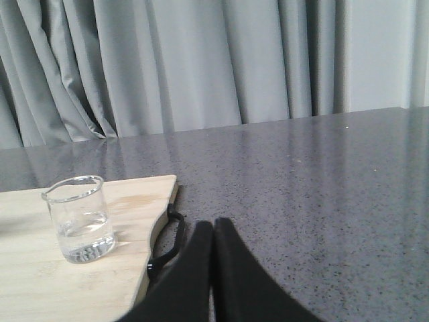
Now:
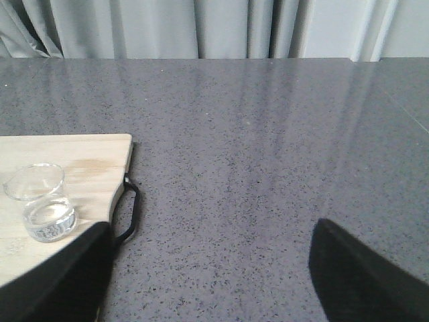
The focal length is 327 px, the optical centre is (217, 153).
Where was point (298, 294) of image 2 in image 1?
[397, 310]
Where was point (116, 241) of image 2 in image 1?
[156, 262]
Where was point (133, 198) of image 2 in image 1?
[176, 226]
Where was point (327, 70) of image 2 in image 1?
[377, 117]
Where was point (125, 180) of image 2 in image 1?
[169, 211]
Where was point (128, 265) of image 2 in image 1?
hidden
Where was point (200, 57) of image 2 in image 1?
[243, 123]
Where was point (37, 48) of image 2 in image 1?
[95, 130]
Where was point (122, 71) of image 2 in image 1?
[170, 139]
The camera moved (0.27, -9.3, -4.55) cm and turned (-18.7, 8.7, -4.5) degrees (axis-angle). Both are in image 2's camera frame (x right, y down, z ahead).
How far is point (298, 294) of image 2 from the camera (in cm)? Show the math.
Match in image 1: (397, 310)
Lens distortion: small
With the camera's turn undone = (397, 310) rotated by (18.7, -8.7, 4.5) degrees = (317, 197)
Disparity in y = 197 - 294 = -97 px
Pixels from centre = 197 - 153 = 44 px
Depth = (focal length × move down - pixels from centre × move ahead) / disparity = (327 × (-9.3) - 44 × (-4.55)) / (-97) = (-3041.1 - (-200.2)) / (-97) = -2840.9 / (-97) = 29.3 cm
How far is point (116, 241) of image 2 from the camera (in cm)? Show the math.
Match in image 1: (156, 262)
Lens distortion: small
With the camera's turn undone = (156, 262) rotated by (18.7, -8.7, 4.5) degrees = (103, 147)
Disparity in y = 147 - 241 = -94 px
Pixels from centre = 147 - 153 = -6 px
Depth = (focal length × move down - pixels from centre × move ahead) / disparity = (327 × (-9.3) - (-6) × (-4.55)) / (-94) = (-3041.1 - 27.3) / (-94) = -3068.4 / (-94) = 32.6 cm
